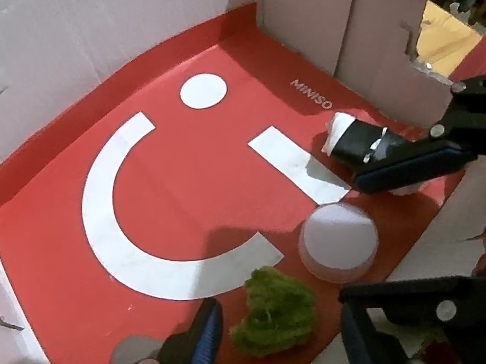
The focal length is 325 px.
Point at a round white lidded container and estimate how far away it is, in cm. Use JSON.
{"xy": [339, 242], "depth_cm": 15.2}
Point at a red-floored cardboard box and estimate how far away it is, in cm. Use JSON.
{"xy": [154, 195], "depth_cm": 17.2}
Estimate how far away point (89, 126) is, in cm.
18.3
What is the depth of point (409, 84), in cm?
17.8
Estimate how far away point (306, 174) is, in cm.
18.3
